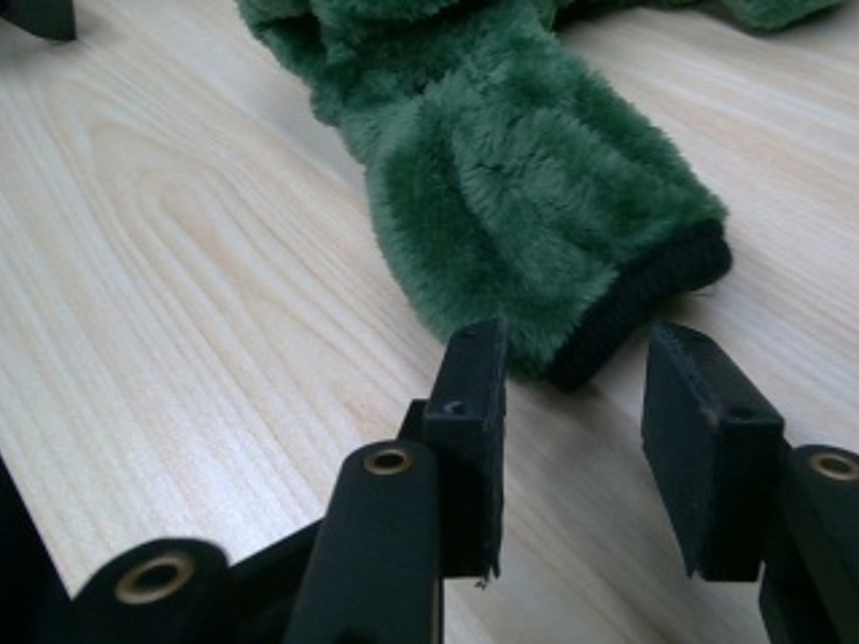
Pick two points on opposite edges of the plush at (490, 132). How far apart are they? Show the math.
Actual size ≈ 6.0 cm
Endpoints: (372, 222), (583, 63)
Size in pixels = √((583 − 372)² + (222 − 63)²) = 264 px
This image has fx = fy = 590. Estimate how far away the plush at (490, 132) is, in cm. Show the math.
Depth = focal length × actual size ÷ size in pixels = 590 × 6.0 ÷ 264 = 13.4 cm
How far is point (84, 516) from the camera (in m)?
0.131
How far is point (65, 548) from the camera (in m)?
0.129
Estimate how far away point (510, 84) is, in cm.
14.2
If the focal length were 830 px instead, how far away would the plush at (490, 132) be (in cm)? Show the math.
Depth = focal length × actual size ÷ size in pixels = 830 × 6.0 ÷ 264 = 18.9 cm
